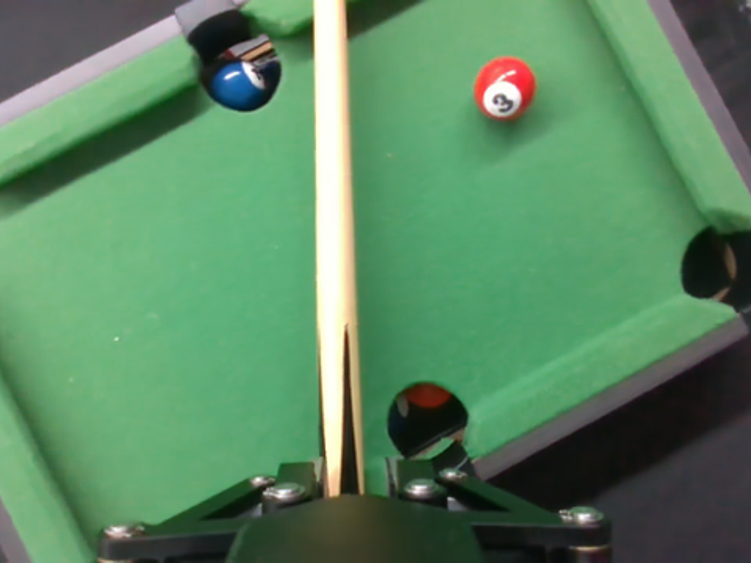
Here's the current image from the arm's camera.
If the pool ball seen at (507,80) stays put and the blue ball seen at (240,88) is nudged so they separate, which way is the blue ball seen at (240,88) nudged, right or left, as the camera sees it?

left

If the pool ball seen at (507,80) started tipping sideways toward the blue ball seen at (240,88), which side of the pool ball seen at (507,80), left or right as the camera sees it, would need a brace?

left

